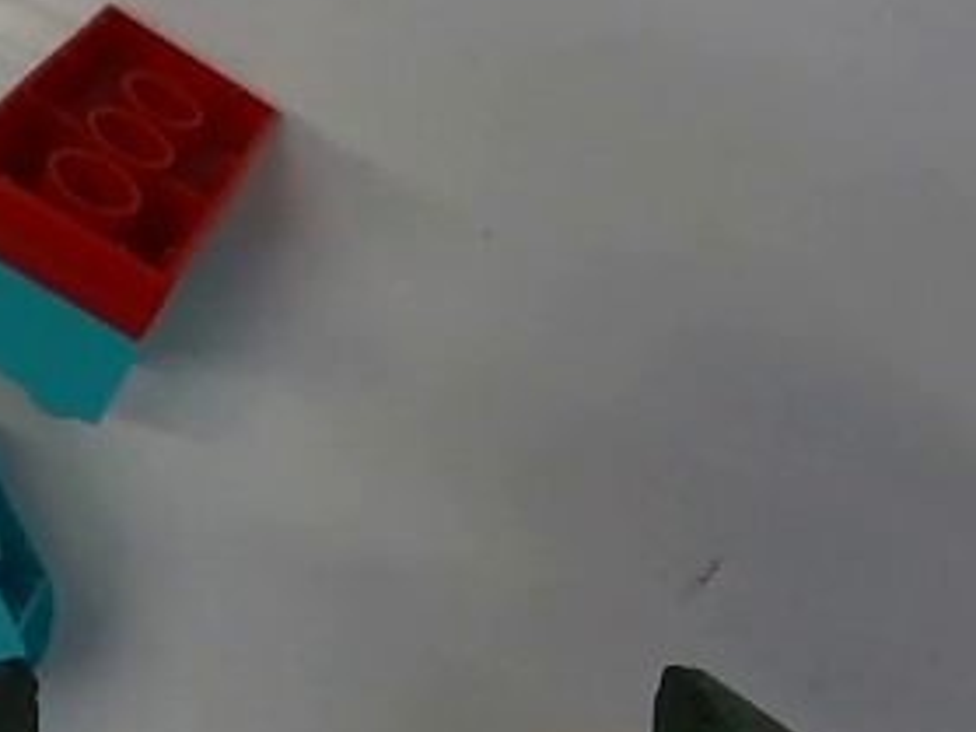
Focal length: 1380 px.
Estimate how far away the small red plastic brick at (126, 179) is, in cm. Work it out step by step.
Actual span ≈ 3.1 cm
Edges: (3, 101), (207, 230)
Apparent span = √((207 - 3)² + (230 - 101)²) = 241 px
Distance = focal length · actual span / apparent span = 1380 · 3.1 / 241 = 17.8 cm
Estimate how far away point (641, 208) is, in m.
0.229
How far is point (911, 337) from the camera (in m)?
0.239
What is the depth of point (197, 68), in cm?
21.6
